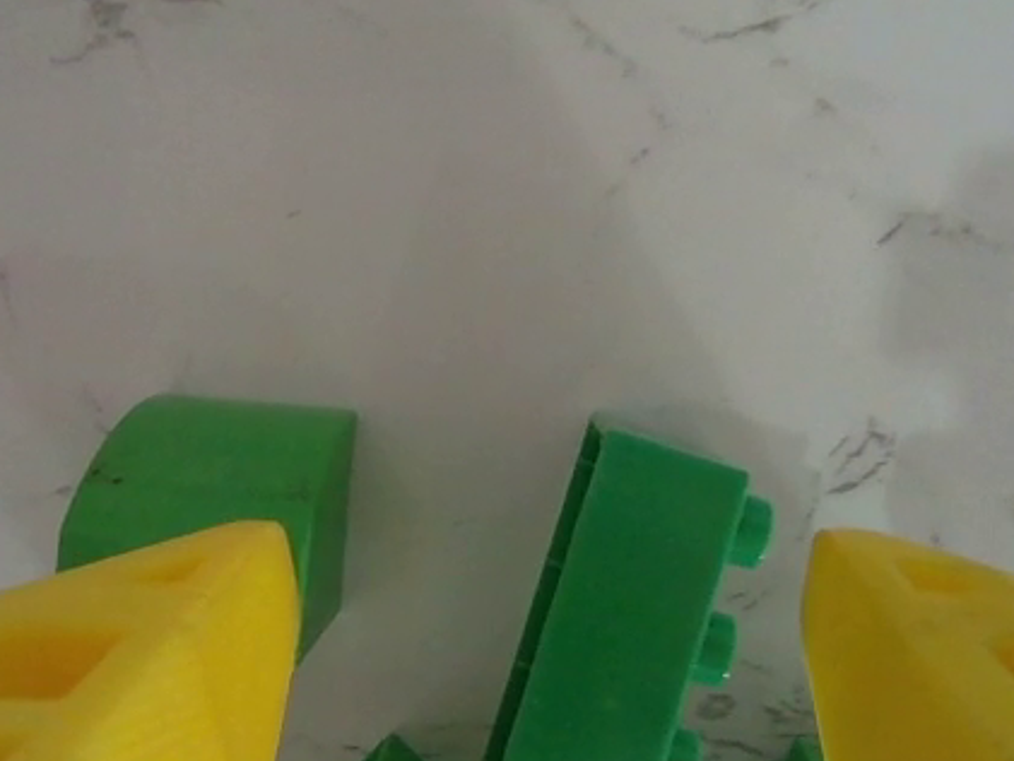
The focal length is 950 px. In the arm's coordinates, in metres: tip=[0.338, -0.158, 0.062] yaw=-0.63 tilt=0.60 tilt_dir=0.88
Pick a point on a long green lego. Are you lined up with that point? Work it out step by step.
Long green lego: at (629, 661)
Spot straight below the gripper: (540, 511)
Gap right in the image ≈ 0.011 m
Gap up in the image ≈ -0.015 m
Image right, in the arm's axes = (cos(yaw), sin(yaw)) = (cos(-0.63), sin(-0.63)) = (0.808, -0.589)
Image up, in the arm's axes = (-sin(yaw), cos(yaw)) = (0.589, 0.808)
Move = gap right · image right + gap up · image up = 0.011 · (0.808, -0.589) + (-0.015) · (0.589, 0.808) = (0.000, -0.019) m
Target = tip + move = (0.338, -0.158) + (0.000, -0.019) = (0.338, -0.177) m
Distance to move = √(0.000² + (-0.019)²) = 0.019 m
Lined up (within 0.02 m)? 0.019 < 0.02, so yes
